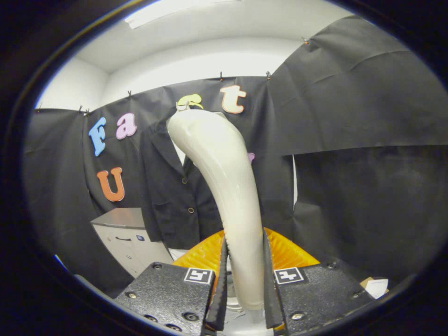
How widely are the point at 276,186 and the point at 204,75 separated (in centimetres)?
125.2

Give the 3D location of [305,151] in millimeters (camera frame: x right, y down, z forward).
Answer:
(417, -99, 698)

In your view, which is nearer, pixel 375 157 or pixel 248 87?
pixel 375 157

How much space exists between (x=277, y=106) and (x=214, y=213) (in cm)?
86.7

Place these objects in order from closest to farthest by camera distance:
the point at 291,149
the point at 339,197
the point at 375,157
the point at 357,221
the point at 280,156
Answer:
the point at 375,157 < the point at 357,221 < the point at 339,197 < the point at 291,149 < the point at 280,156

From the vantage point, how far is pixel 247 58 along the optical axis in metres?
1.112

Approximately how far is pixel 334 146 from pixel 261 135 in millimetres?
675

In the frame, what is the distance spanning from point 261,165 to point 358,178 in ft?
2.321

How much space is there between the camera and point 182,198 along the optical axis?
560mm

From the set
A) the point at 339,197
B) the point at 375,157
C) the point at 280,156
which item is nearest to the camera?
the point at 375,157

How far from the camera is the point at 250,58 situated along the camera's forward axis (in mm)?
1110

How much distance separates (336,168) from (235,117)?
810 millimetres

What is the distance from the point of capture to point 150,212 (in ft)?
1.825

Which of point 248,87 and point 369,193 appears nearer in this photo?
point 369,193

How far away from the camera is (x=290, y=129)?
81.1 centimetres

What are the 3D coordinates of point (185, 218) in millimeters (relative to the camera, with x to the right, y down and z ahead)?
(-157, 225, 548)

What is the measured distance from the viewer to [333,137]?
0.481m

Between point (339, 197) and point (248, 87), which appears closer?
point (339, 197)

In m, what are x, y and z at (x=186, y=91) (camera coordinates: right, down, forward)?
(-0.331, -0.713, 1.054)

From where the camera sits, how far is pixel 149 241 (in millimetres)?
556

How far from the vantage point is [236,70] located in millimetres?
1087

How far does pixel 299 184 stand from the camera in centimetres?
99.4

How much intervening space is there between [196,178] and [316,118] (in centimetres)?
60.2
